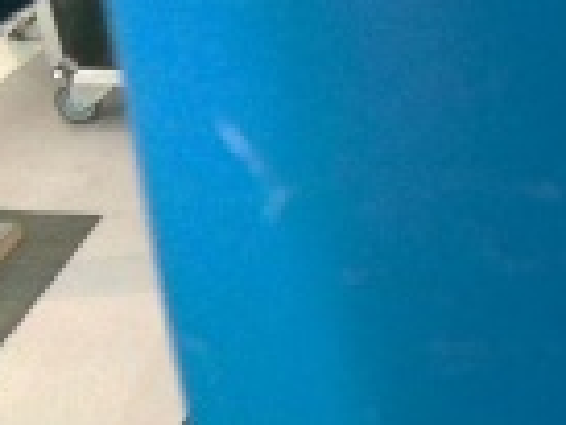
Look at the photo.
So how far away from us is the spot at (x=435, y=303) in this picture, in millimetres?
Approximately 45 millimetres.
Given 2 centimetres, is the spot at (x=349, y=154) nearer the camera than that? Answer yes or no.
no
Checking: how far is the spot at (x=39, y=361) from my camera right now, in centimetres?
About 142.6 centimetres from the camera.
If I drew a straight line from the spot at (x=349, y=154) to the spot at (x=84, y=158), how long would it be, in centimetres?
It comes to 202.1 centimetres.
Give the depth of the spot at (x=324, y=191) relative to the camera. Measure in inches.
The spot at (x=324, y=191) sits about 1.8 inches away.
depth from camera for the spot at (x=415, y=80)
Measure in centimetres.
The depth is 4.1 centimetres.
